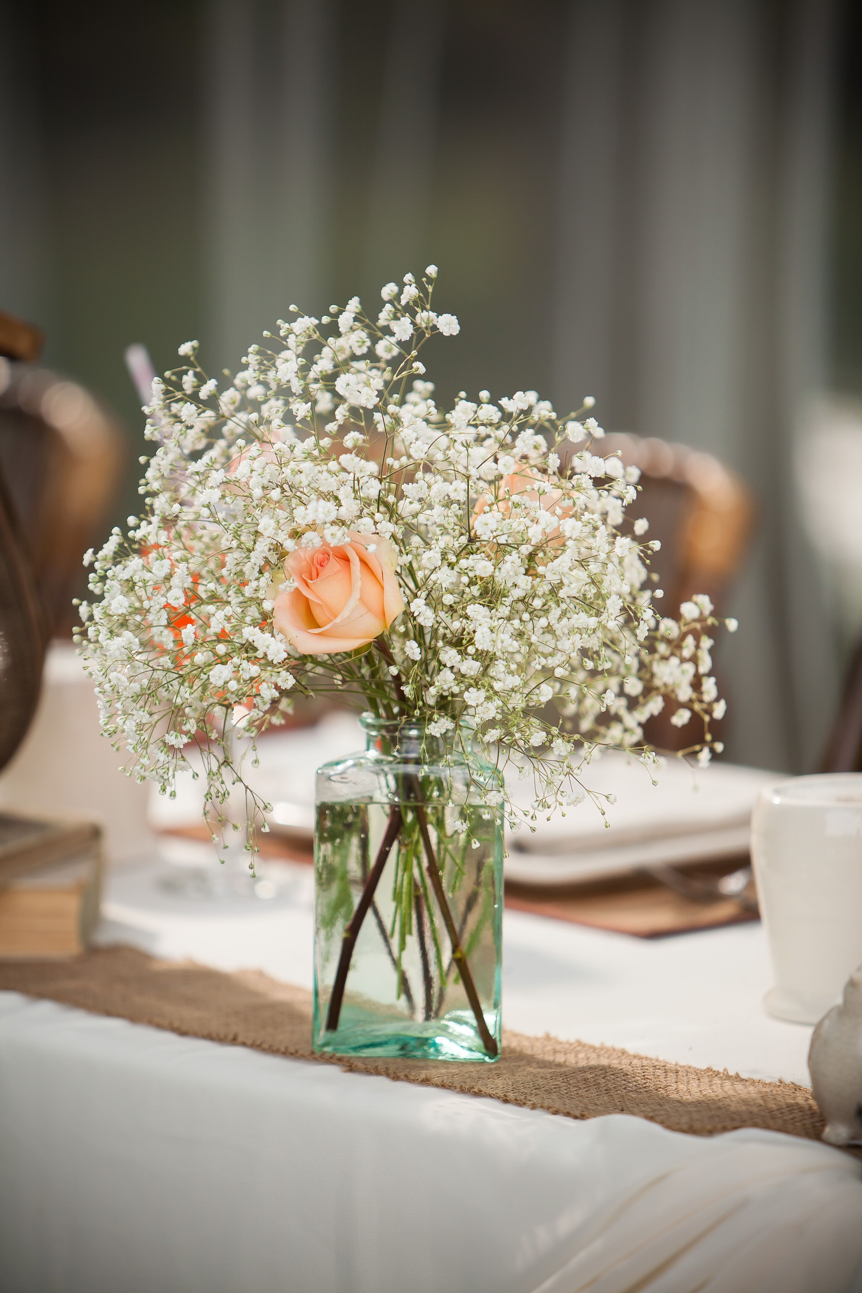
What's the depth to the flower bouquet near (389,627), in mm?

The depth is 742mm.

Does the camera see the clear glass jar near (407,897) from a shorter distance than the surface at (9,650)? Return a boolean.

true

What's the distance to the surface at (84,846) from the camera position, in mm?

Depth: 967mm.

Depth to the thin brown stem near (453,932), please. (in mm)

It's 759mm away.

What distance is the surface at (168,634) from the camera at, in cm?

Approximately 75.3cm.

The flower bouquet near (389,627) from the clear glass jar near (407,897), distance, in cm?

Approximately 11.1cm.

